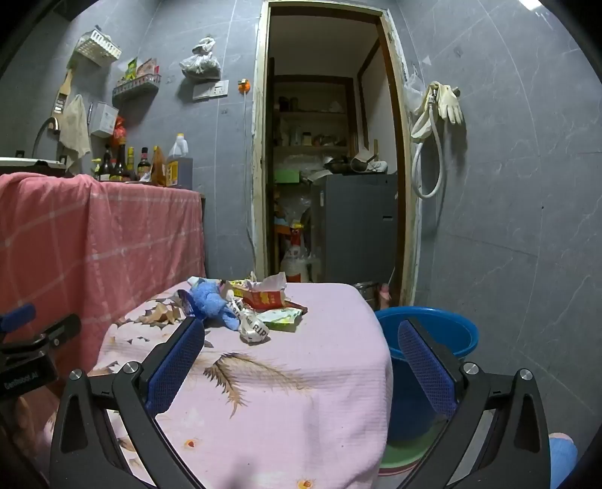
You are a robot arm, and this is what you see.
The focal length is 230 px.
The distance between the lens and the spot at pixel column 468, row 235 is 74 centimetres.
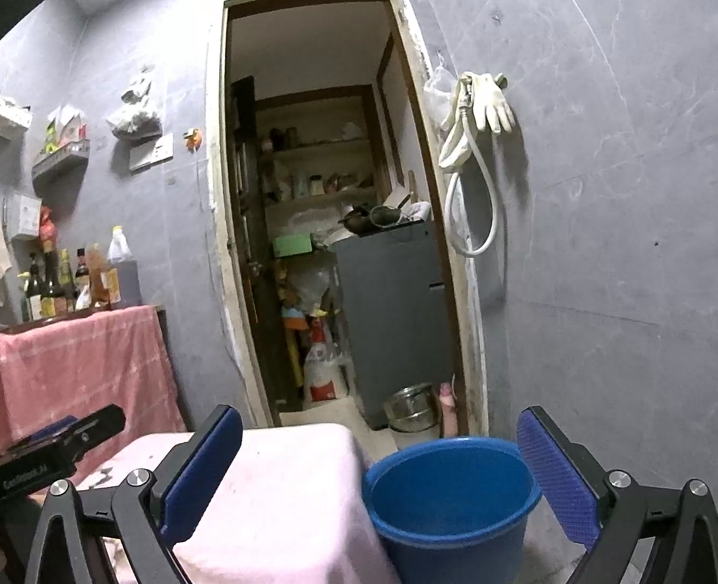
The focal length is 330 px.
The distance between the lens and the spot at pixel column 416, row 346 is 138 centimetres.
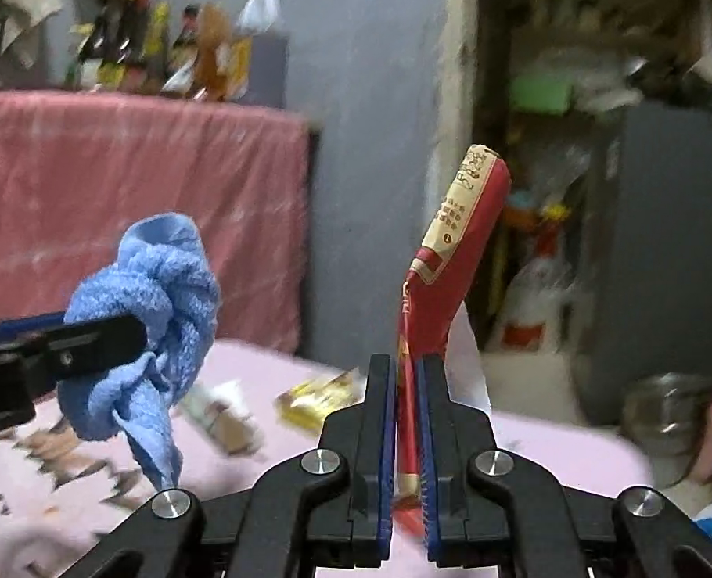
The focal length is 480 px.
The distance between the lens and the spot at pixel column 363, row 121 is 80 centimetres.
